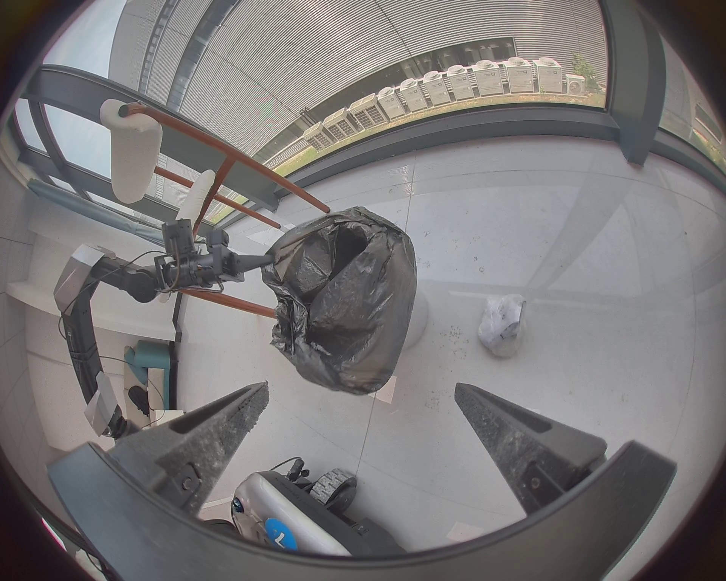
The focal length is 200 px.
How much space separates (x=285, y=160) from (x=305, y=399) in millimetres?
1018

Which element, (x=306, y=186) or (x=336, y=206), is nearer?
(x=336, y=206)

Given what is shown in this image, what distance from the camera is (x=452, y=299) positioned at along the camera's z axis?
40.4 cm

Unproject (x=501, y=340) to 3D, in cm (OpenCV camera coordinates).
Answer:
(23.1, 8.2, 27.9)

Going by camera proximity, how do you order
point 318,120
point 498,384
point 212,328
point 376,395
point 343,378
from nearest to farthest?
point 343,378, point 498,384, point 376,395, point 318,120, point 212,328

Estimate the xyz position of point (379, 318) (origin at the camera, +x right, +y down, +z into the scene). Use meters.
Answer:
(0.022, 0.033, 0.242)

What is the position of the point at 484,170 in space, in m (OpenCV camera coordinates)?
(0.316, -0.311, 0.408)

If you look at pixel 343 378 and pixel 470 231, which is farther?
pixel 470 231

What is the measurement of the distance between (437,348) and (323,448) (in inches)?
18.04

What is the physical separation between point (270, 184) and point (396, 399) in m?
1.14

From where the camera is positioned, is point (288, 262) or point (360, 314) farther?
point (288, 262)

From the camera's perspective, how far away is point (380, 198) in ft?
1.90

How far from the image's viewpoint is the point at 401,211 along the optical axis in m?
0.53

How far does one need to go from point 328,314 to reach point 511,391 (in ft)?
1.21

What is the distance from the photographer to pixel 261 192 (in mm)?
909

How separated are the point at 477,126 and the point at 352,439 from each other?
2.985ft

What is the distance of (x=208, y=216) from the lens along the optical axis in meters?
1.68

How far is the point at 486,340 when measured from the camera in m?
0.32

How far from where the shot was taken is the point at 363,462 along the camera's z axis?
0.41 metres

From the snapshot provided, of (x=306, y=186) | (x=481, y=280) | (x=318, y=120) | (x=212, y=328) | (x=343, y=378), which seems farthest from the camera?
(x=212, y=328)

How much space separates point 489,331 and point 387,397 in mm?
276

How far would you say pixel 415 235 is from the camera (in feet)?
1.60

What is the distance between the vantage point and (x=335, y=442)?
0.47 m
